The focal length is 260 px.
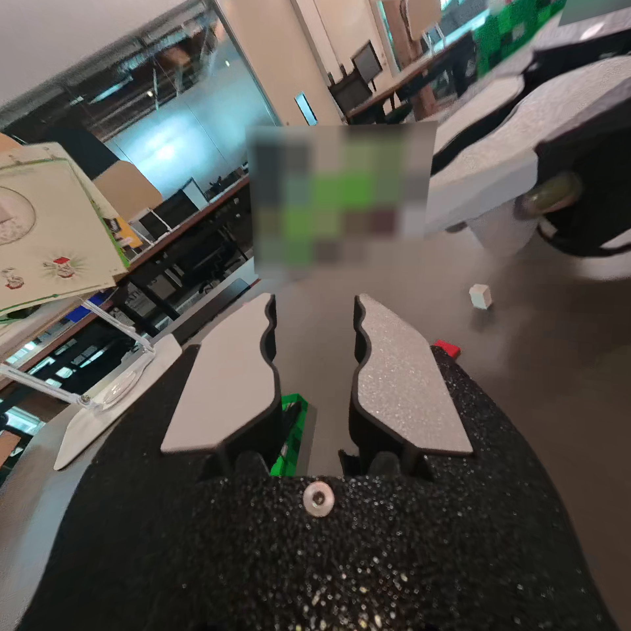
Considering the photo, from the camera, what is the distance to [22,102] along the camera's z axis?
253.7cm

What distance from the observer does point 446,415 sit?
0.07m

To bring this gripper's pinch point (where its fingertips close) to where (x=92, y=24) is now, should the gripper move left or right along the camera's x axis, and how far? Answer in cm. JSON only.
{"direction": "left", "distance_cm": 216.5}

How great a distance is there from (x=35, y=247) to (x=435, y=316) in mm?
469

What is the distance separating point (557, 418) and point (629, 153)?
113 millimetres

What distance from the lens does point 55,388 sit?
0.44 m

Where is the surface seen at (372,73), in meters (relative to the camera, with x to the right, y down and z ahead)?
(0.645, -2.756, 3.010)

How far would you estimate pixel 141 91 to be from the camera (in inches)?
116.22

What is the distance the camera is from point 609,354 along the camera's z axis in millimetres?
137

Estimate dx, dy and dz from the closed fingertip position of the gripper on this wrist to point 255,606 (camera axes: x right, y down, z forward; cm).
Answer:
(-0.9, 5.1, -10.6)

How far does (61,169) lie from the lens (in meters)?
0.36

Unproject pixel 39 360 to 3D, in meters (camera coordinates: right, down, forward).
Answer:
(-1.433, 0.231, 1.374)

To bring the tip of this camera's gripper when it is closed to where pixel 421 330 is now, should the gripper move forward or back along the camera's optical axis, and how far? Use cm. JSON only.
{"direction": "forward", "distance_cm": 6.9}

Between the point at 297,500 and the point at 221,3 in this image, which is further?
the point at 221,3

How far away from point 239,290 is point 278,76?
14.173 feet

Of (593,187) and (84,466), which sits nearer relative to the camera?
(593,187)

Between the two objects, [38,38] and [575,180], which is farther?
[38,38]

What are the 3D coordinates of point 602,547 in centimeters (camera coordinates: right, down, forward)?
(10.4, 8.4, 9.6)

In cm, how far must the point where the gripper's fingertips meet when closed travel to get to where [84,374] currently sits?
245.0

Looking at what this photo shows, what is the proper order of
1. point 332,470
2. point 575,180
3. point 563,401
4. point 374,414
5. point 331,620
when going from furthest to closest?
point 332,470 → point 563,401 → point 575,180 → point 374,414 → point 331,620

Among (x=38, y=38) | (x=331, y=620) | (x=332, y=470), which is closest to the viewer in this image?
(x=331, y=620)

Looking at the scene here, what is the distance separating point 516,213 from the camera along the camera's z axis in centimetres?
11.6

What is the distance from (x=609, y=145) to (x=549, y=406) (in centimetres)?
11.5

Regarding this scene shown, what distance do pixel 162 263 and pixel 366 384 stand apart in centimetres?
174.7

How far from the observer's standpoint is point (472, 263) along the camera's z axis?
23.7 cm

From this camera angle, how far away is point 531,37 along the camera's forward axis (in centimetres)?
21.5

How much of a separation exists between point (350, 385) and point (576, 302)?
15.6 cm
